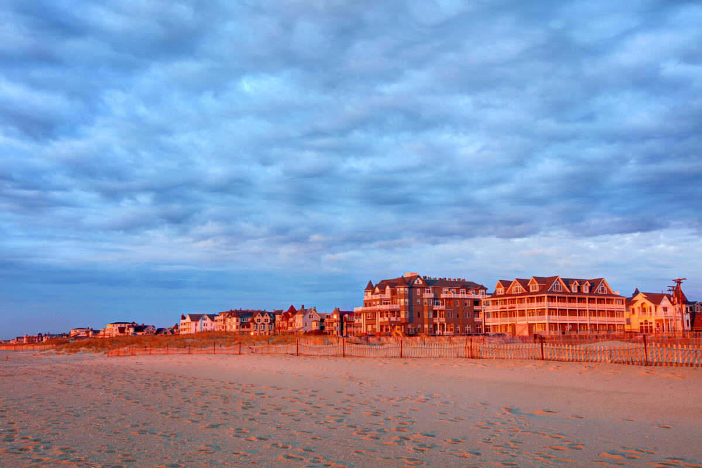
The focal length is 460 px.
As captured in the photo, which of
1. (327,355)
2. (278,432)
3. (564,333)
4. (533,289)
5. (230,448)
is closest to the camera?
(230,448)

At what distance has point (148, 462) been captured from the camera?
6.21m

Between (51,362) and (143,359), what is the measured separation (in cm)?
740

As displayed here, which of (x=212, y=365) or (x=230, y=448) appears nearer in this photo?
(x=230, y=448)

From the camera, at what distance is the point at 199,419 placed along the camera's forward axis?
9500 millimetres

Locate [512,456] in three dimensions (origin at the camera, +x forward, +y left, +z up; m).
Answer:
(7.17, -2.50, -3.43)

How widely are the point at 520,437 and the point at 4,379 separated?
20.7m

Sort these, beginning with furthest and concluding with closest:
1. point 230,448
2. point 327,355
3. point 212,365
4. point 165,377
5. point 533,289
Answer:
point 533,289, point 327,355, point 212,365, point 165,377, point 230,448

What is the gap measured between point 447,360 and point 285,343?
1204 inches

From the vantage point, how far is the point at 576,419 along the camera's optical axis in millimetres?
10820

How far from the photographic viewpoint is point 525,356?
25.0 metres

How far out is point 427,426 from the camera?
947 cm

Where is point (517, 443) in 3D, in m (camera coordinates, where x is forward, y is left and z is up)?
(8.14, -2.92, -3.67)

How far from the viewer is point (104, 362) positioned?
31.4 m

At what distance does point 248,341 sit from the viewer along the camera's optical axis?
56.7 metres

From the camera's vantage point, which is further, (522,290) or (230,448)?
(522,290)

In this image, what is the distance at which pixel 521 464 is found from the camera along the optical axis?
671cm

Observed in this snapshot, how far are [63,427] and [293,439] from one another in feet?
14.1

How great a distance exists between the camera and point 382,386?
52.9ft

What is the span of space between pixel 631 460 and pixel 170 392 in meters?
11.8

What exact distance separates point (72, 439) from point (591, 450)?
334 inches

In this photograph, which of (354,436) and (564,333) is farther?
(564,333)

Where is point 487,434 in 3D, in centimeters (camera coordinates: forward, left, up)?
(884, -259, -381)
